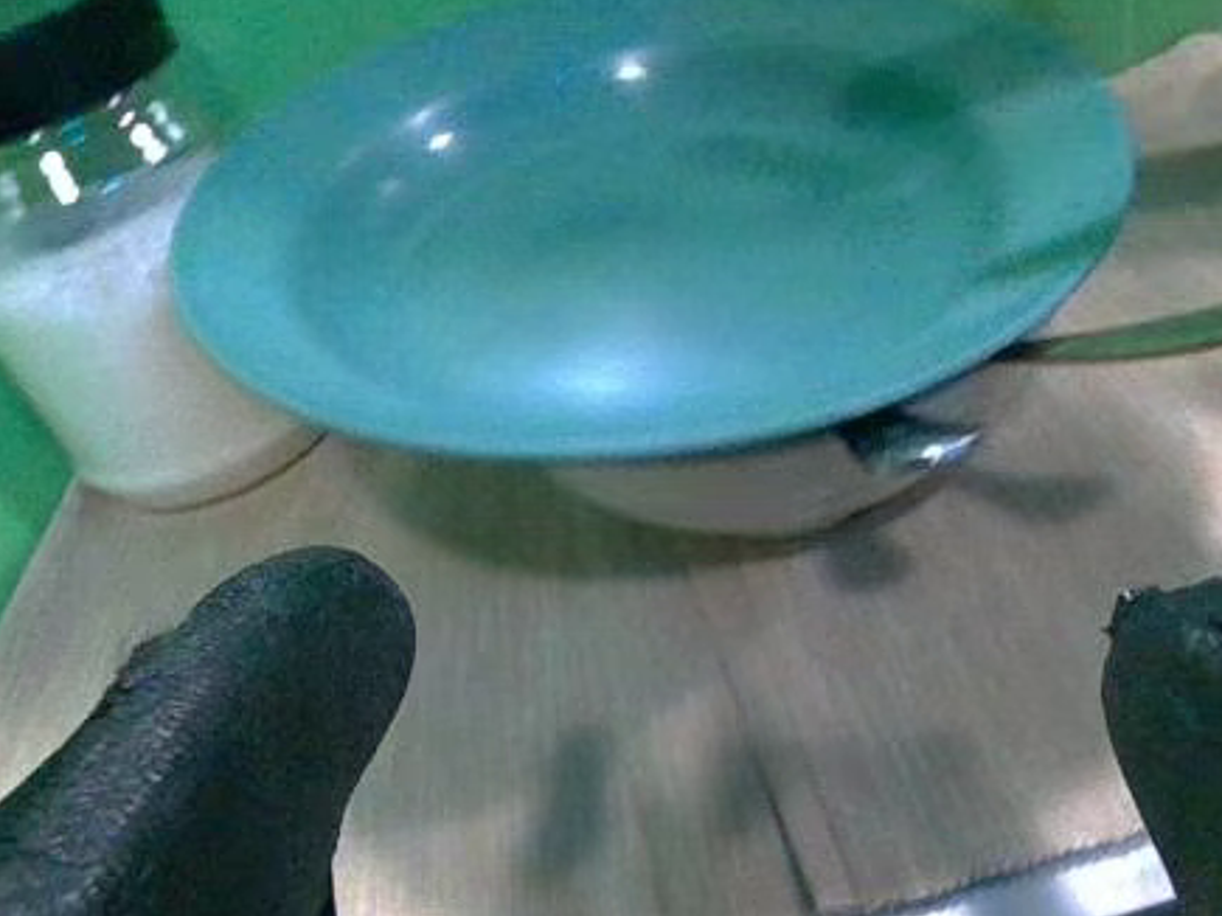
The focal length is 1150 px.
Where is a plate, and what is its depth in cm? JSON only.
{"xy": [692, 209], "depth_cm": 30.6}
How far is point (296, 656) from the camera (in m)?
0.08
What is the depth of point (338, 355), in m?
0.26
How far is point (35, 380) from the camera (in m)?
0.36
